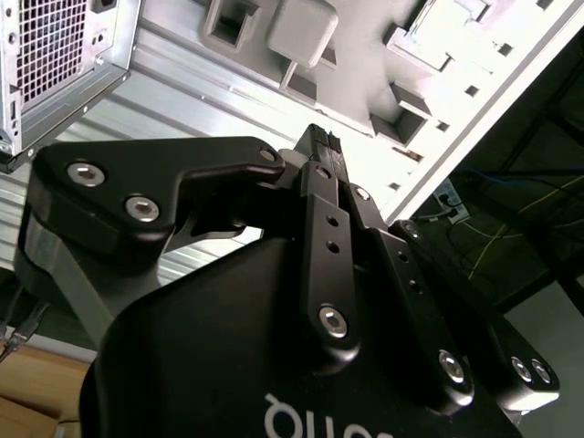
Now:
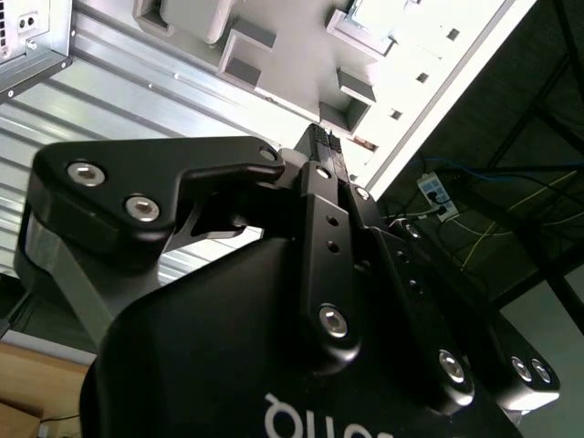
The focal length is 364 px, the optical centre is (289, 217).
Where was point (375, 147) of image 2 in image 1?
[420, 157]
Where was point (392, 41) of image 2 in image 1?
[449, 57]
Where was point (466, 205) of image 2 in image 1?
[477, 208]
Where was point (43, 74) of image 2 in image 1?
[108, 89]
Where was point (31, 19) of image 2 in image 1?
[101, 36]
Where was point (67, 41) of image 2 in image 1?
[129, 56]
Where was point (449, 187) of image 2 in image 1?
[461, 190]
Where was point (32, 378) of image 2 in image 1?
[51, 380]
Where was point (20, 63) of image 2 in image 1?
[89, 78]
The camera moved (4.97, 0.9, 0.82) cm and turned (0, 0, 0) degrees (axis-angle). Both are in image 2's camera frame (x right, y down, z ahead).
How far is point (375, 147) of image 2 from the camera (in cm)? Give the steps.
In image 1: (420, 157)
Lens distortion: small
Corrected for the turn = (420, 157) rotated by (0, 0, 0) degrees = (420, 157)
Parallax in x = 420 − 375 = 45 px
Pixels from centre = 420 − 289 = 131 px
Depth = (focal length × move right − pixels from centre × move ahead) / parallax = (364 × 4.97 − 131 × 0.82) / 45 = (1809.08 − 107.42) / 45 = 1701.66 / 45 = 37.8 cm
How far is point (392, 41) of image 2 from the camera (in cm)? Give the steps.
In image 1: (449, 57)
Lens distortion: small
Corrected for the turn = (449, 57) rotated by (0, 0, 0) degrees = (449, 57)
Parallax in x = 449 − 392 = 57 px
Pixels from centre = 449 − 289 = 160 px
Depth = (focal length × move right − pixels from centre × move ahead) / parallax = (364 × 4.97 − 160 × 0.82) / 57 = (1809.08 − 131.2) / 57 = 1677.88 / 57 = 29.4 cm
